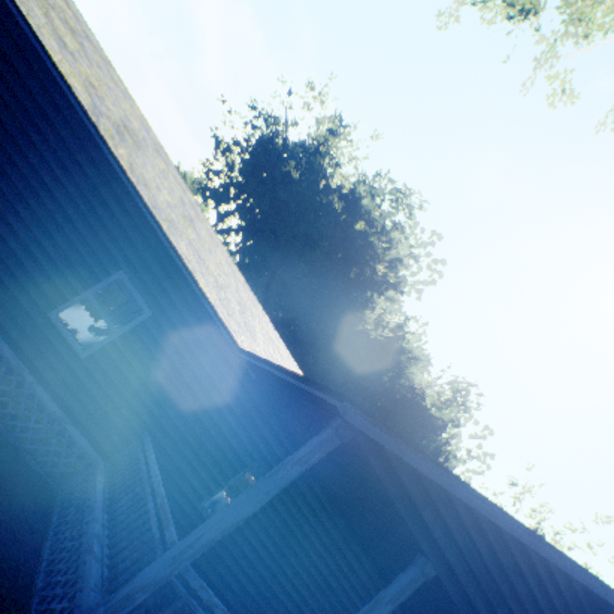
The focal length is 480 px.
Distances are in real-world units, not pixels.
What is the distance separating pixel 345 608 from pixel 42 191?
1174cm

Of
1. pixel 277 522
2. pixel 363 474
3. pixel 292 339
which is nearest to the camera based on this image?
pixel 363 474

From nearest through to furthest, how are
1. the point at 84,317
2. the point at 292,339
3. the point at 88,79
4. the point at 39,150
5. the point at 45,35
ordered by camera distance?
the point at 45,35 < the point at 39,150 < the point at 88,79 < the point at 84,317 < the point at 292,339

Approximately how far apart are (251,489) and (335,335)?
36.9 meters

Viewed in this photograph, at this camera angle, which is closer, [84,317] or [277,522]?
[277,522]

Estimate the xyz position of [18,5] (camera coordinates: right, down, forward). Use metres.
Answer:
(-4.32, -4.46, 7.51)

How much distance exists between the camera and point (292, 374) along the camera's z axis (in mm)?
6459

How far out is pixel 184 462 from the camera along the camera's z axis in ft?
32.6

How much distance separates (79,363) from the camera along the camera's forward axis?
9107 millimetres

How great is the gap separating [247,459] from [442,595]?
16.5ft

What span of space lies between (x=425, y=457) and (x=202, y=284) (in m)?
5.19

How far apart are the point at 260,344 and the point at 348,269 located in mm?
32627

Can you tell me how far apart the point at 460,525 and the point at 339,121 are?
48280 mm

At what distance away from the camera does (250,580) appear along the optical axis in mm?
10576

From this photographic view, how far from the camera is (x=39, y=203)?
28.9 ft

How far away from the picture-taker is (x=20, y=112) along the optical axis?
8.68m

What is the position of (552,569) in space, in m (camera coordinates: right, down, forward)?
(3.84, 4.14, 7.23)

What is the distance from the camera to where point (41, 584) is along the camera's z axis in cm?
615

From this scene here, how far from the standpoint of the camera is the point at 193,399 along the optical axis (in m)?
9.97

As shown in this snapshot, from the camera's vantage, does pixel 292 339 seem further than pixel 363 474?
Yes

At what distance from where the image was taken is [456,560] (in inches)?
256

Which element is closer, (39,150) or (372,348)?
(39,150)

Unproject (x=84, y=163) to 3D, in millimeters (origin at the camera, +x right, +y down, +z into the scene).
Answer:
(-4156, -2623, 9094)
